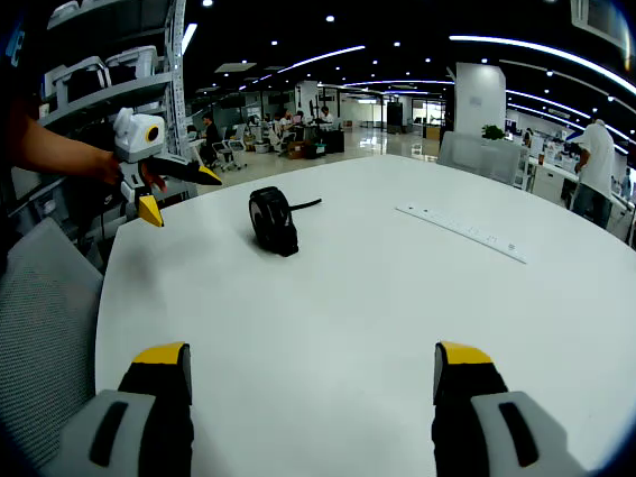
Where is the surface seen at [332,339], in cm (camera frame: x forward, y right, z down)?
(21.4, 1.4, 9.7)

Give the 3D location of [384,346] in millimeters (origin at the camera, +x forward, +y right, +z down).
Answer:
(202, 63, 102)

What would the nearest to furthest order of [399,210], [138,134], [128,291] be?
[138,134] < [128,291] < [399,210]

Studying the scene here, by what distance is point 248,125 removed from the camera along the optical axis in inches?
209.51

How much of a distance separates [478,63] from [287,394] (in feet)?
21.936

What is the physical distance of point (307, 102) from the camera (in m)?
5.562

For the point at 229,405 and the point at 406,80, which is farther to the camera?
the point at 406,80

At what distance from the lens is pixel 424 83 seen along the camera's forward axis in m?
4.910

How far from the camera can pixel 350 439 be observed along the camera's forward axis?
126mm

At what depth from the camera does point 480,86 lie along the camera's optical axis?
375.1 cm

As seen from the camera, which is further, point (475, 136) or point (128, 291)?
point (475, 136)

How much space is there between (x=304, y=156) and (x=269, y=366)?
16.542 ft

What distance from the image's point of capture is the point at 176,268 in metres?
0.317

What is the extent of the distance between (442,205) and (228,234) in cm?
46.6

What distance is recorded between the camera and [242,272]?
31.1 cm

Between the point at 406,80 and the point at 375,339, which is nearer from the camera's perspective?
the point at 375,339

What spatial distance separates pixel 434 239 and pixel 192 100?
708.7cm

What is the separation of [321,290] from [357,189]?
0.389 metres

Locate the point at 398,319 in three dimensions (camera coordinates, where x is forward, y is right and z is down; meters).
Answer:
(0.229, 0.085, 0.085)

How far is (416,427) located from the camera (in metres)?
0.127

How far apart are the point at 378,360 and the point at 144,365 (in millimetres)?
183

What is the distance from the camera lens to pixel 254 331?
22.3 cm

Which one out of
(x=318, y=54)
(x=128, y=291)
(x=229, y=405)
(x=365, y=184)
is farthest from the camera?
(x=318, y=54)
